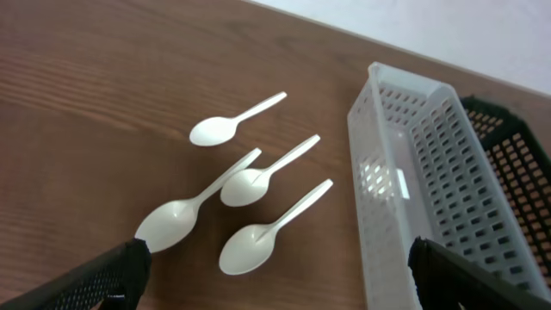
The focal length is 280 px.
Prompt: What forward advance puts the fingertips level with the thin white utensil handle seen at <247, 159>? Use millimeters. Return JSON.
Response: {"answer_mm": 217}

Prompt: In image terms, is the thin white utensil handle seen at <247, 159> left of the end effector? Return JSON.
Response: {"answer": true}

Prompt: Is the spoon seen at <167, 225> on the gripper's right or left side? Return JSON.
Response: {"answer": "left"}

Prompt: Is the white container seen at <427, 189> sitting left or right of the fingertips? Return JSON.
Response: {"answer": "right"}

